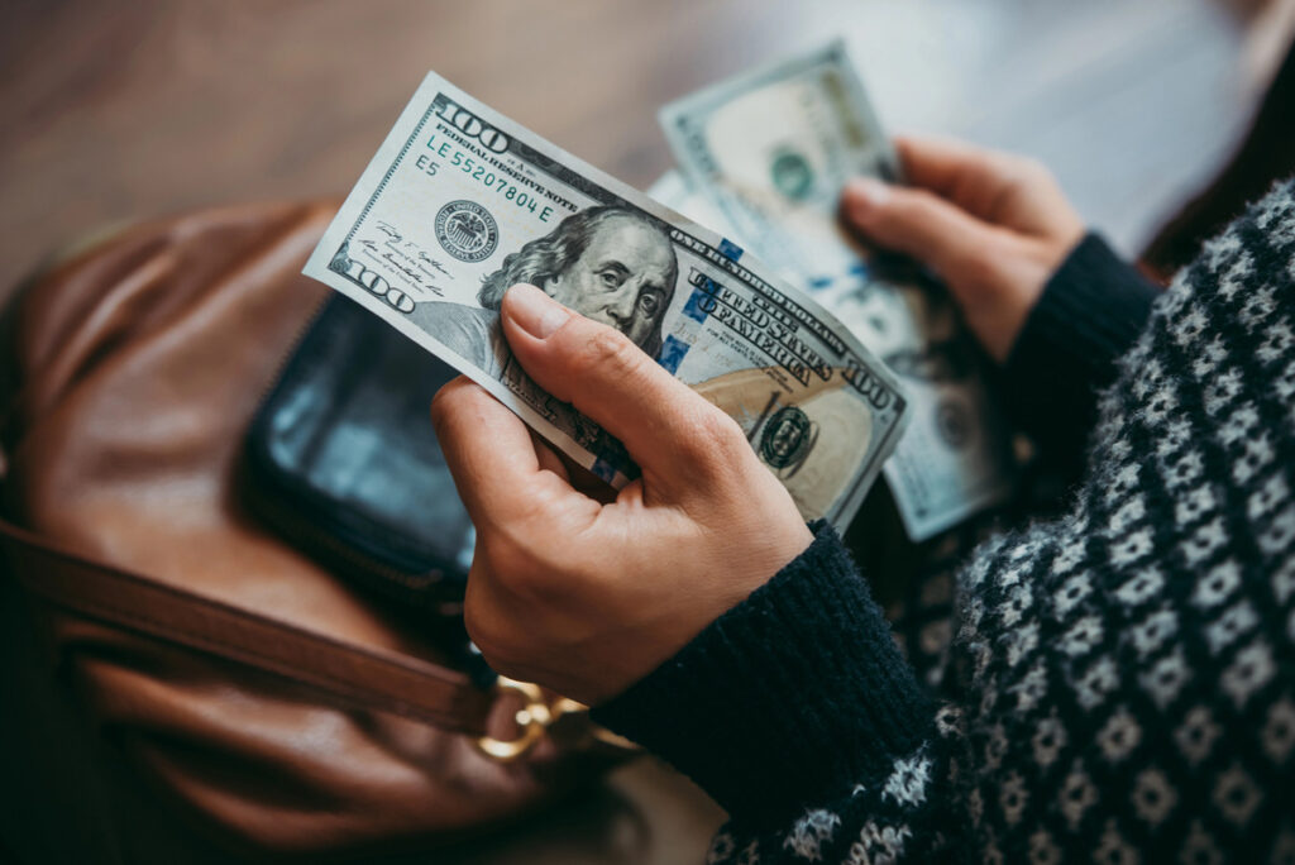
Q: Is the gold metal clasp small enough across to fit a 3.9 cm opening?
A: yes
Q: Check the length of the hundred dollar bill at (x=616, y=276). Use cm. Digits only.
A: 15.2
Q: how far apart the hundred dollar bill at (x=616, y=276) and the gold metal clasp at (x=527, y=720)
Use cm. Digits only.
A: 12.4
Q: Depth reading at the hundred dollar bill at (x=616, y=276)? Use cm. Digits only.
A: 24.0
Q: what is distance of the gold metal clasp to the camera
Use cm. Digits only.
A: 26.0
